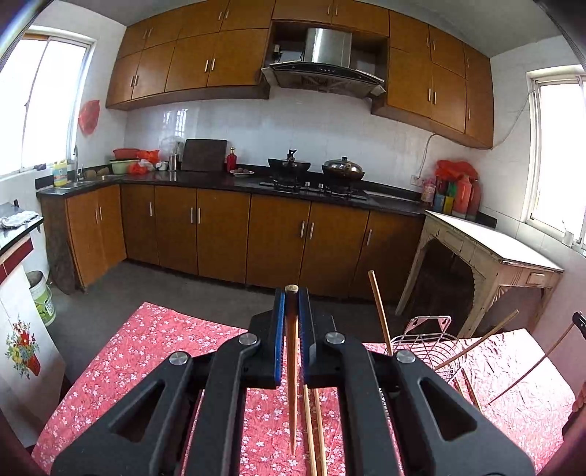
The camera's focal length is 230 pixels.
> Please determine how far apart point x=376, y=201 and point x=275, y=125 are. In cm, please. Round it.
My estimate is 102 cm.
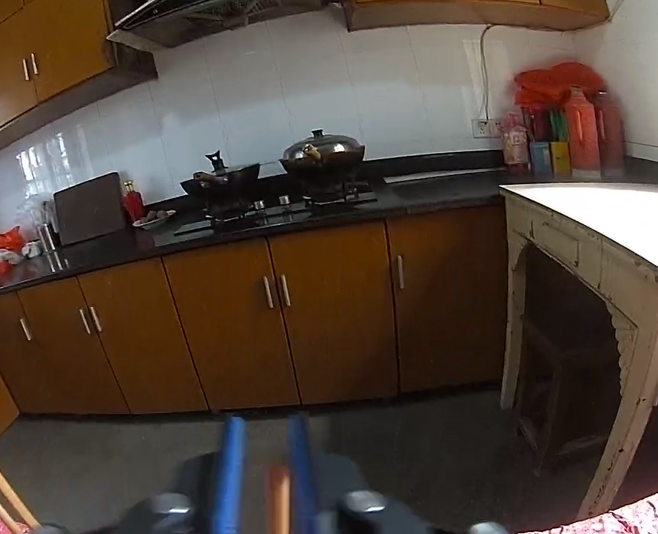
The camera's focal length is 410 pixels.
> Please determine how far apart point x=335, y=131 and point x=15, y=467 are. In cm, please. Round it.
My estimate is 203 cm.
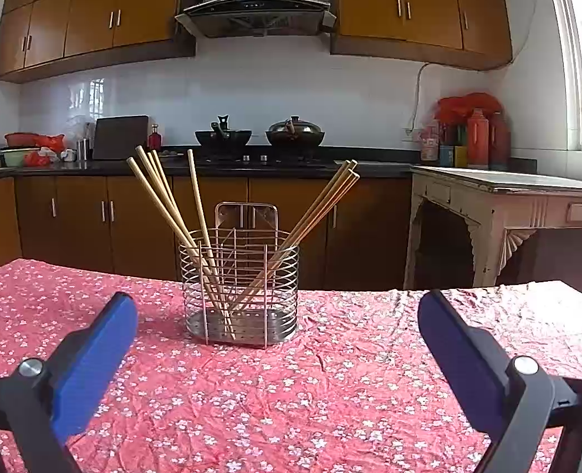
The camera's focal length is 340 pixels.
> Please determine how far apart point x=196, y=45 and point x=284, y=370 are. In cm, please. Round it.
My estimate is 212 cm.
